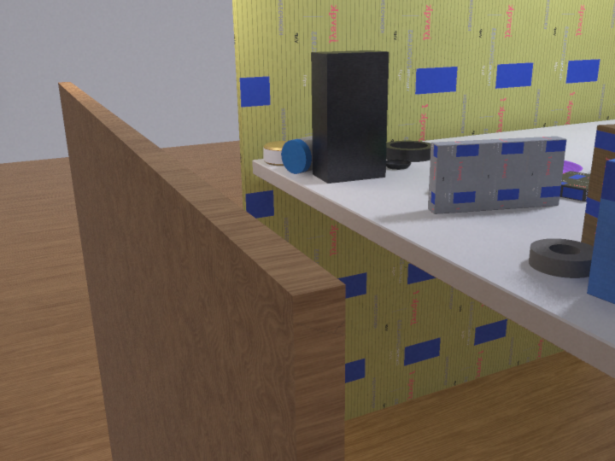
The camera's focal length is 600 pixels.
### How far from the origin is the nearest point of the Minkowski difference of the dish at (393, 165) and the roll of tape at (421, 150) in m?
0.023

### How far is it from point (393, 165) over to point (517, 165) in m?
0.295

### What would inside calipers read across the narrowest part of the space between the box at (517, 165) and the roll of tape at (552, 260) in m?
0.174

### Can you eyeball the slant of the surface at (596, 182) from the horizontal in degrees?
90

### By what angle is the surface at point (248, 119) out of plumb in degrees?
0

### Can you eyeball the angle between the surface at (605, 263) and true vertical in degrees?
0

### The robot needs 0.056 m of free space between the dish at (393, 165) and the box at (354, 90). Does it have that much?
no

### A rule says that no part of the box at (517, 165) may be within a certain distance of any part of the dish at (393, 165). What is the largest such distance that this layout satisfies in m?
0.246

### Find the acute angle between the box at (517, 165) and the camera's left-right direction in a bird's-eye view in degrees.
10

